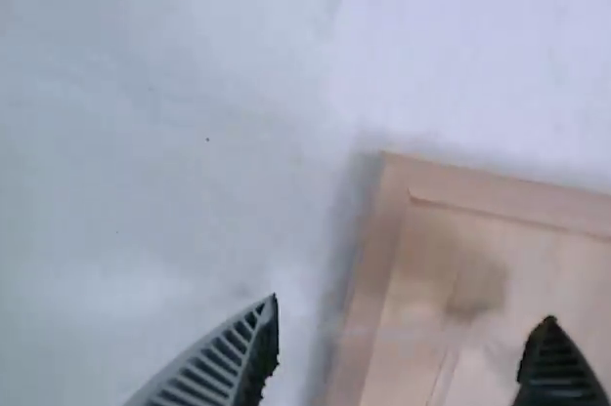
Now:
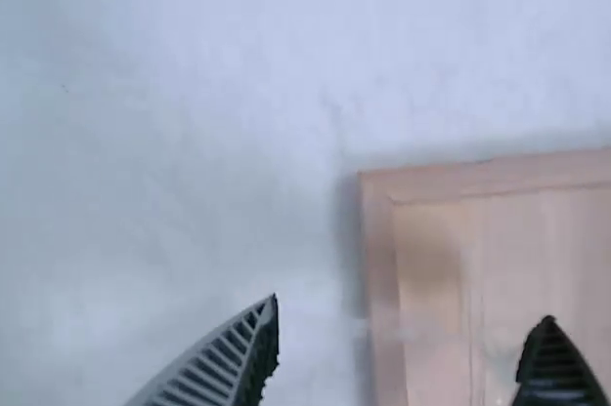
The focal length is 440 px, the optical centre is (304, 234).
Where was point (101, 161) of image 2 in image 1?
[233, 222]
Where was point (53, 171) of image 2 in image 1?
[178, 226]
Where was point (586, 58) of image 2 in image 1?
out of view
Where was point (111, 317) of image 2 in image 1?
hidden
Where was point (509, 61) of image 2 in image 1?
out of view
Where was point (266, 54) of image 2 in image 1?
[439, 128]
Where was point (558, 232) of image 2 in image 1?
out of view
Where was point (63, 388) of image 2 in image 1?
out of view
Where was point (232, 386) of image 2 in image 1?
on the gripper
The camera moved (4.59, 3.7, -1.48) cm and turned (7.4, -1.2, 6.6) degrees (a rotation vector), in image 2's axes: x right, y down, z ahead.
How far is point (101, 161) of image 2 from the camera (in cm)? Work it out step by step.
Match in image 1: (233, 222)
Lens distortion: small
Without the rotation = (233, 222) rotated by (-7.4, 1.2, -6.6) degrees = (244, 287)
Disparity in x = 244 - 101 = 143 px
Pixels from centre = 244 - 304 = -60 px
Depth = (focal length * move right - pixels from centre * move ahead) / disparity = (440 * 4.59 - (-60) * (-1.48)) / 143 = (2019.6 - 88.8) / 143 = 1930.8 / 143 = 13.5 cm
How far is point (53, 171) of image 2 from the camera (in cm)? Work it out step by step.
Match in image 1: (178, 226)
Lens distortion: small
Without the rotation = (178, 226) rotated by (-7.4, 1.2, -6.6) degrees = (190, 297)
Disparity in x = 190 - 53 = 137 px
Pixels from centre = 190 - 304 = -114 px
Depth = (focal length * move right - pixels from centre * move ahead) / disparity = (440 * 4.59 - (-114) * (-1.48)) / 137 = (2019.6 - 168.72) / 137 = 1850.88 / 137 = 13.5 cm
